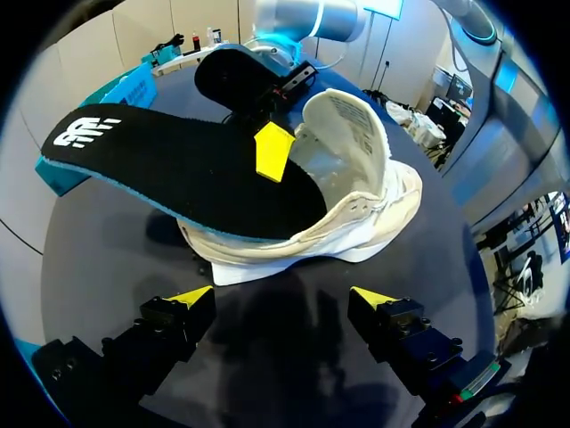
Say the depth of pixel (339, 275). In inches, please.
=> Its depth is about 7.7 inches.
Estimate the extra distance from the camera to pixel (365, 268) compared with pixel (361, 299). In inches, please.
=> Around 4.6 inches deeper.
What's the distance from my viewpoint to pixel (227, 187)? In inches, please.
=> That's 4.1 inches.
Report the point-to-point distance between pixel (263, 354) and pixel (365, 268). In inches, please.
=> About 5.8 inches, straight-line.
what is distance of pixel (263, 354) to the camera
In inches, please.
=> 6.0 inches, roughly.
Between pixel (158, 101) and pixel (210, 176), which is at greater depth?
=> I'd go with pixel (158, 101).
